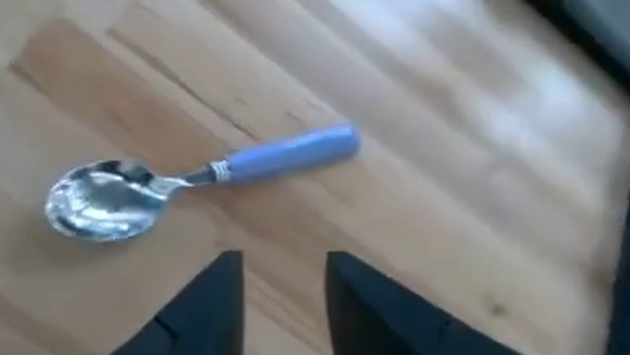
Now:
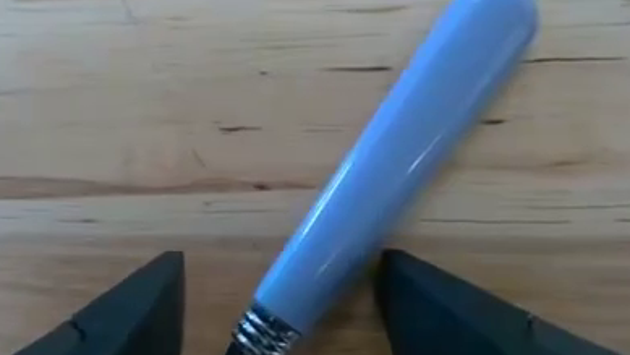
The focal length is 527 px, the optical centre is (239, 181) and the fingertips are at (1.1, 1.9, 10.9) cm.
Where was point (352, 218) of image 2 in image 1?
[270, 163]
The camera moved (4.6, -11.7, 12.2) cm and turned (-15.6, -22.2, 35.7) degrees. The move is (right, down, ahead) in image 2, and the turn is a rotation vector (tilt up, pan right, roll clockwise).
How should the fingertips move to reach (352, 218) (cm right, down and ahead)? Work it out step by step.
In image 1: (270, 163)
Lens distortion: small
With the camera's turn undone = (270, 163) rotated by (15.6, 22.2, -35.7) degrees = (417, -73)
Shift in y = -73 - 218 = -291 px
Pixels from centre = -73 - 181 = -254 px
Depth = (focal length · move down - pixels from centre · move ahead) / shift = (527 · (-11.7) - (-254) · 12.2) / (-291) = (-6165.9 - (-3098.8)) / (-291) = -3067.1 / (-291) = 10.5 cm
Right of the camera = (x - centre x) · depth / focal length = (352 - 239) · 10.5 / 527 = 2.3 cm
Down from the camera = (y - centre y) · depth / focal length = (218 - 181) · 10.5 / 527 = 0.7 cm
From the fingertips = (right, down, depth) - fingertips = (2.3, 0.7, 10.5) - (1.1, 1.9, 10.9) = (1.2, -1.2, -0.4) cm
Is that point where the fingertips would close? maybe
